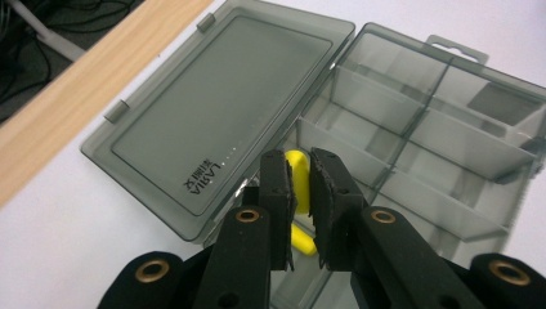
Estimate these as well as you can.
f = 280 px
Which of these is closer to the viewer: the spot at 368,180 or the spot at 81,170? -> The spot at 368,180
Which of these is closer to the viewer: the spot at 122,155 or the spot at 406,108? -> The spot at 406,108
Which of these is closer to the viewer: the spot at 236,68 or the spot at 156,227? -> The spot at 156,227
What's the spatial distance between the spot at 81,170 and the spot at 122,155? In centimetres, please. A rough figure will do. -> 4 centimeters
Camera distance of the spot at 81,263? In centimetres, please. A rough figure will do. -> 20 centimeters
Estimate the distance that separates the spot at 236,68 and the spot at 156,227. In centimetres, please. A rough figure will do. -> 15 centimeters
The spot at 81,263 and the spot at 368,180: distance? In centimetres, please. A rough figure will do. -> 21 centimeters
